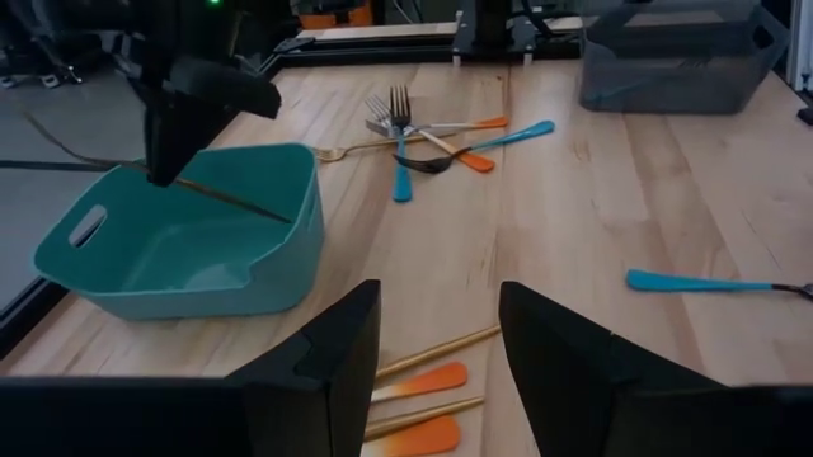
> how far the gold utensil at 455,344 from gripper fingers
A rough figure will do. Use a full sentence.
The gap between the jaw tips and the gold utensil at 455,344 is about 195mm.
